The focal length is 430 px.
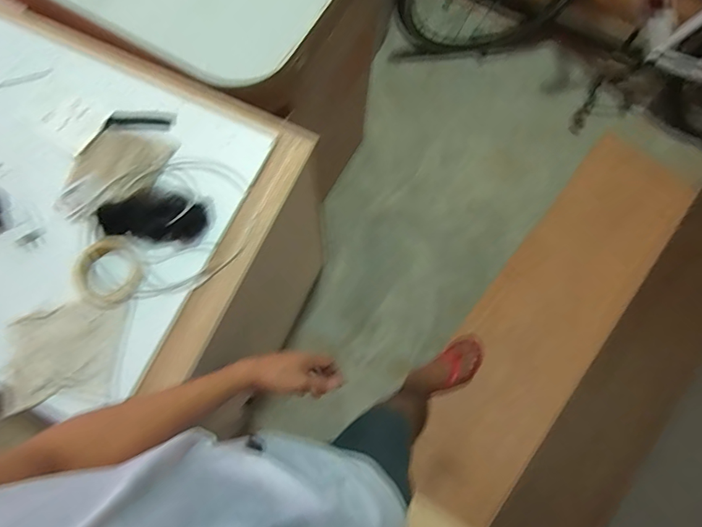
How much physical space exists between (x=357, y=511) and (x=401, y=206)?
3.829 feet

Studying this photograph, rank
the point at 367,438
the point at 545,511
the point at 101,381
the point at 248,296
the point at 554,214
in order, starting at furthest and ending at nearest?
the point at 554,214 → the point at 545,511 → the point at 248,296 → the point at 367,438 → the point at 101,381

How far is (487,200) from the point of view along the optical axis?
5.403ft

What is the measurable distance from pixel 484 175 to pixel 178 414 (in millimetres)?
1468

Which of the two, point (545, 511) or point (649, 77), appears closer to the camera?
point (545, 511)

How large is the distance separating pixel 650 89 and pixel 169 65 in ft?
5.933

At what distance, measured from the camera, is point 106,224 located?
2.165 ft

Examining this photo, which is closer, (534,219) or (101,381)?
(101,381)

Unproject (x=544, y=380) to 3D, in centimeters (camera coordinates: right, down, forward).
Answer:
(63.4, 38.1, 139.4)

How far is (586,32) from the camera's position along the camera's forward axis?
5.522 feet

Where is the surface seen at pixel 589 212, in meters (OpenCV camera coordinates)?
(0.882, -0.189, 1.578)

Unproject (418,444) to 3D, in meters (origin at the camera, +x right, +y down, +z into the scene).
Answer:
(0.214, 0.571, 1.345)

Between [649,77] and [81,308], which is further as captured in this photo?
[649,77]

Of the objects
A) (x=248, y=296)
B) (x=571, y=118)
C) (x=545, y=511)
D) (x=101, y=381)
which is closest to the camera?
(x=101, y=381)

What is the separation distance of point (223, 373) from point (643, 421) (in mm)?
1373

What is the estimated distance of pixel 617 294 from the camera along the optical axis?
4.885ft

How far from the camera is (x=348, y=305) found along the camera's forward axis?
149.9cm

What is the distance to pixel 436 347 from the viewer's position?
4.733ft

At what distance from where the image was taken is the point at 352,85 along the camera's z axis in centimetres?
125.3

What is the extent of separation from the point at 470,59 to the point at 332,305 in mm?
1237

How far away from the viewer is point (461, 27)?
169.9 centimetres

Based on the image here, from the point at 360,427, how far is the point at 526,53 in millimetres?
1721

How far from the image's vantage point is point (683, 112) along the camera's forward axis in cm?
173.5
